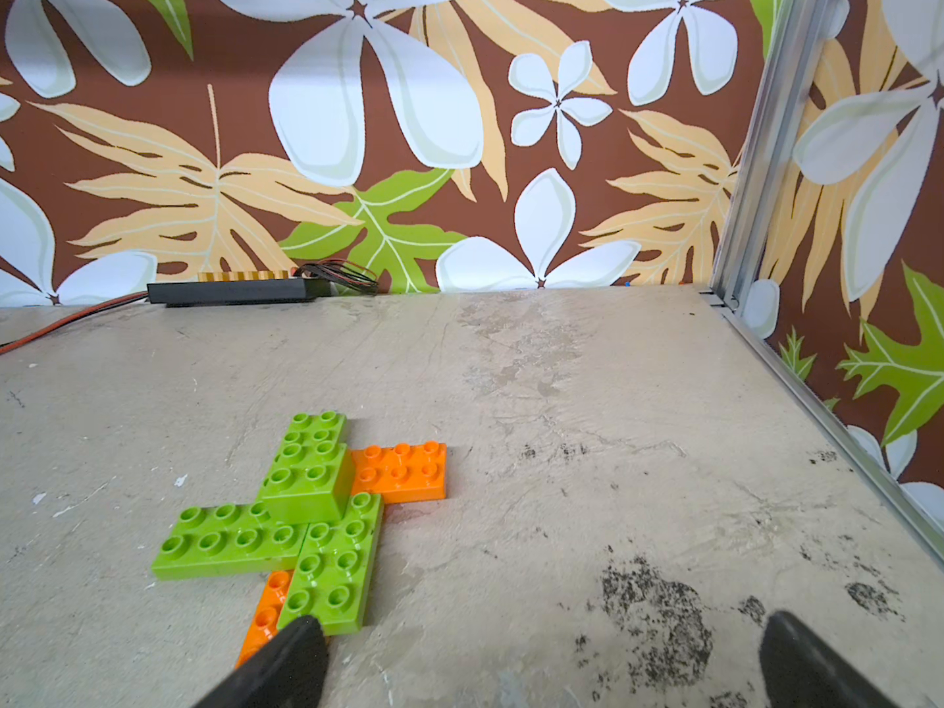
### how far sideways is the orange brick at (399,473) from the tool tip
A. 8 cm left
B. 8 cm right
A. 8 cm left

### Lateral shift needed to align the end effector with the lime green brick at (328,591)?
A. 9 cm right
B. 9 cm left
B. 9 cm left

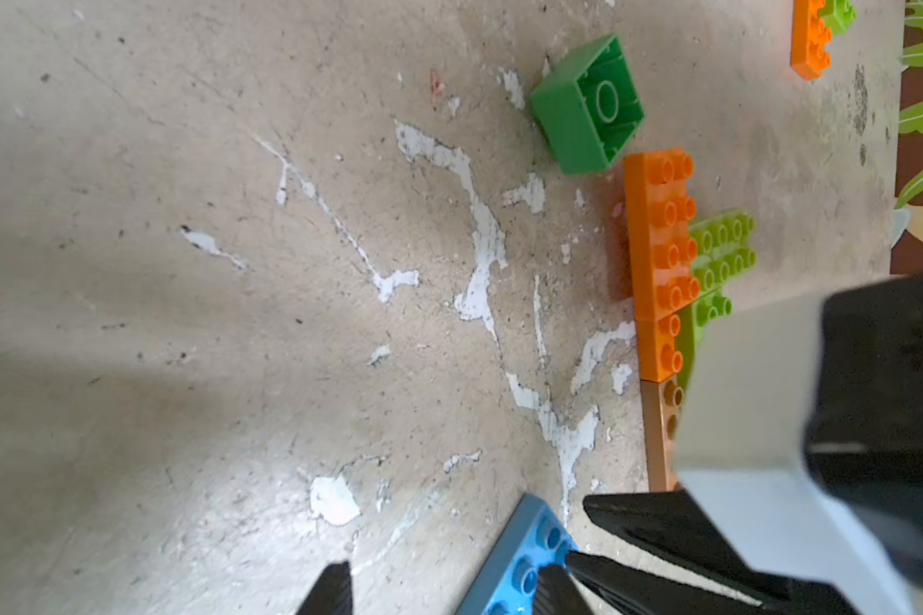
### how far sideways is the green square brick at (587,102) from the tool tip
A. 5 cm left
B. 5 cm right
B. 5 cm right

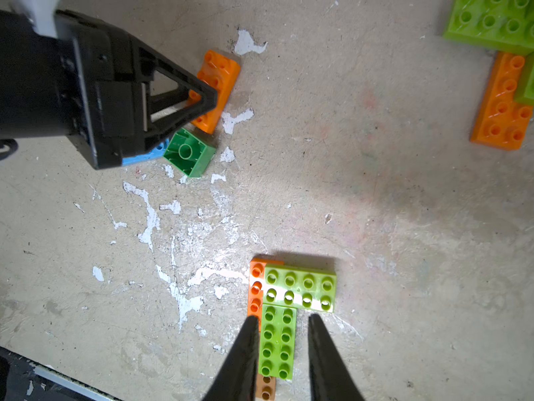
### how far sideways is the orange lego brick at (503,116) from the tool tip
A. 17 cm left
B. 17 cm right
B. 17 cm right

